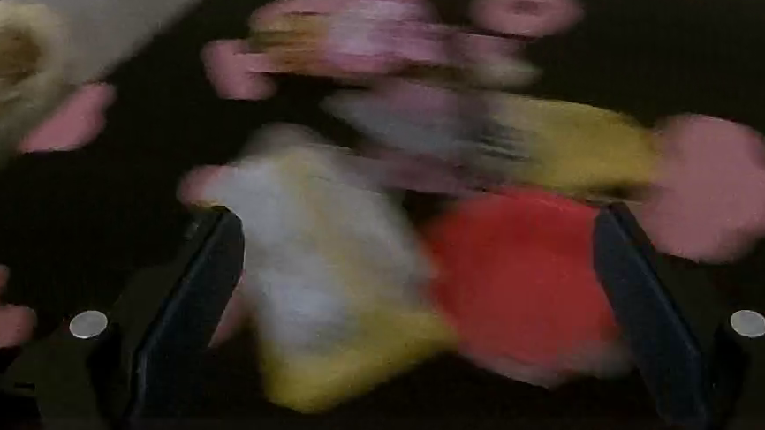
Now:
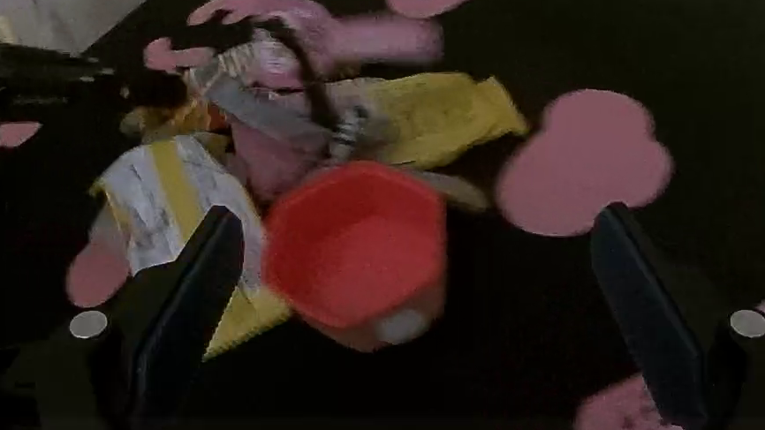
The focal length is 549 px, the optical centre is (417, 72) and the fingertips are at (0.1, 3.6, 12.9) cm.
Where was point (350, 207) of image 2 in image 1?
[514, 234]
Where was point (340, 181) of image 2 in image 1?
[510, 208]
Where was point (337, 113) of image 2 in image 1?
[492, 133]
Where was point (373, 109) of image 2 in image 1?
[522, 130]
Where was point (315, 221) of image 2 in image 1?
[485, 248]
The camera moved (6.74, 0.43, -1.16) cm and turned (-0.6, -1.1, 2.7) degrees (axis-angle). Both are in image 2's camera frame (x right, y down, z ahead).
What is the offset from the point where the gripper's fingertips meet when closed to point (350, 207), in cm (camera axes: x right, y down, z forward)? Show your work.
Match in image 1: (514, 234)
Lens distortion: small
With the camera's turn undone = (514, 234) rotated by (0.6, 1.1, -2.7) degrees = (532, 223)
Disparity in x = 532 - 350 = 182 px
Pixels from centre = 532 - 417 = 115 px
Depth = (focal length × move right - pixels from centre × move ahead) / disparity = (549 × 6.74 - 115 × (-1.16)) / 182 = (3700.26 - (-133.4)) / 182 = 3833.66 / 182 = 21.1 cm
Right of the camera = (x - centre x) × depth / focal length = (350 - 417) × 21.1 / 549 = -2.6 cm
Down from the camera = (y - centre y) × depth / focal length = (207 - 72) × 21.1 / 549 = 5.2 cm
Offset = (right, down, depth) - fingertips = (-2.6, 5.2, 21.1) - (0.1, 3.6, 12.9) = (-2.7, 1.6, 8.2) cm
Is that point where the fingertips would close? no
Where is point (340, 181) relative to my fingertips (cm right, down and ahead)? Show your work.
Match in image 1: (510, 208)
Lens distortion: small
With the camera's turn undone = (510, 208) rotated by (0.6, 1.1, -2.7) degrees = (527, 198)
Disparity in x = 527 - 340 = 187 px
Pixels from centre = 527 - 417 = 110 px
Depth = (focal length × move right - pixels from centre × move ahead) / disparity = (549 × 6.74 - 110 × (-1.16)) / 187 = (3700.26 - (-127.6)) / 187 = 3827.86 / 187 = 20.5 cm
Right of the camera = (x - centre x) × depth / focal length = (340 - 417) × 20.5 / 549 = -2.9 cm
Down from the camera = (y - centre y) × depth / focal length = (181 - 72) × 20.5 / 549 = 4.1 cm
Offset = (right, down, depth) - fingertips = (-2.9, 4.1, 20.5) - (0.1, 3.6, 12.9) = (-3.0, 0.5, 7.6) cm
Is that point where the fingertips would close? no
